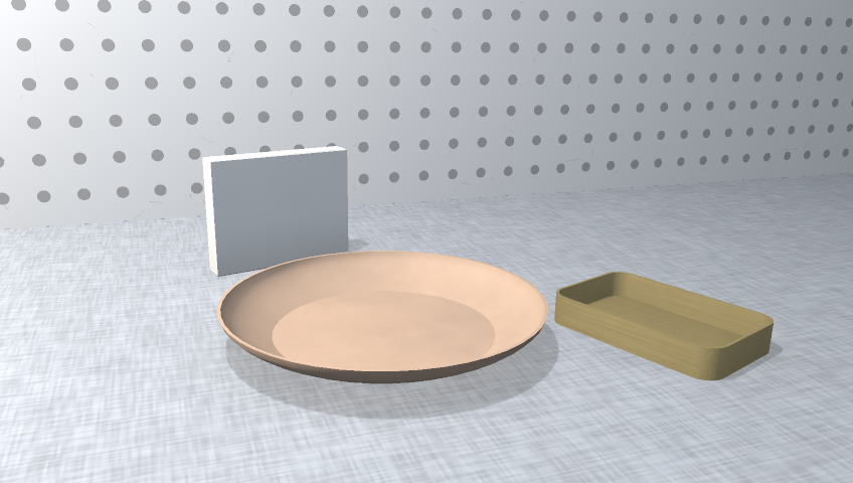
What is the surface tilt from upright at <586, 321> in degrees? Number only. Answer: 0
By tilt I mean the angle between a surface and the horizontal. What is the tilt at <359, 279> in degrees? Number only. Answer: 27
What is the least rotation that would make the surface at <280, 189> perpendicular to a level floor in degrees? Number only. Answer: 0
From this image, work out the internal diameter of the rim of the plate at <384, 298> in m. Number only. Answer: 0.181
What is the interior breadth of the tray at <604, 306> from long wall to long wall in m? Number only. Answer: 0.068
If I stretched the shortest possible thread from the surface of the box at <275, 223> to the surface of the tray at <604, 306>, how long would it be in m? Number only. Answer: 0.188
